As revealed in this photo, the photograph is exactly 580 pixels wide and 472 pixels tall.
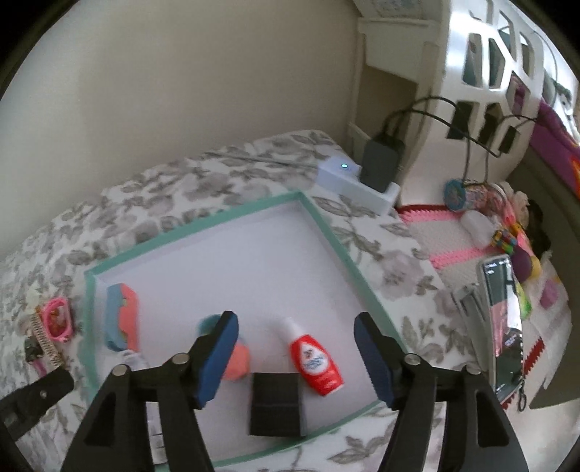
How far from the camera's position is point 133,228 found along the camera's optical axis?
26.6 centimetres

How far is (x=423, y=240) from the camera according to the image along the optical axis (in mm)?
273

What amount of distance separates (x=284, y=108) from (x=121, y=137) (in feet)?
1.169

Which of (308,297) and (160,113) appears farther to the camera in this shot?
(160,113)

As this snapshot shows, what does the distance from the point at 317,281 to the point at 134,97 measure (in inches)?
18.57

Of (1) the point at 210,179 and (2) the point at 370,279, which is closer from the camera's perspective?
(2) the point at 370,279

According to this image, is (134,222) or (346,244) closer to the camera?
(346,244)

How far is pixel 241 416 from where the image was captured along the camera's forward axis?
0.487 ft

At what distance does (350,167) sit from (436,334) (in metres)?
0.243

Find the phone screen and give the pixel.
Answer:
(504, 312)

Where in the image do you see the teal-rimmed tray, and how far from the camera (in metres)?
(324,227), 0.234 metres

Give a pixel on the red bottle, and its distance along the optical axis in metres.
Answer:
(316, 362), 0.159 metres

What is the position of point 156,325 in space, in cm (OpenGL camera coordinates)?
(-14.1, -7.1, -19.0)

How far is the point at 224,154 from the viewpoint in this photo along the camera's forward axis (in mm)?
369

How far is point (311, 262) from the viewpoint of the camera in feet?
0.771

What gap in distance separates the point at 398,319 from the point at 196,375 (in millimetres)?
195

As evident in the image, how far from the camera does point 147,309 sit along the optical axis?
19.8 cm

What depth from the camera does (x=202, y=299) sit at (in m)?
0.209

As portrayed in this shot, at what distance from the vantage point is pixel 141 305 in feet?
0.657

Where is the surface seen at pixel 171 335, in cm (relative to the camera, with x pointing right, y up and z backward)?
(-12.0, -7.8, -18.5)
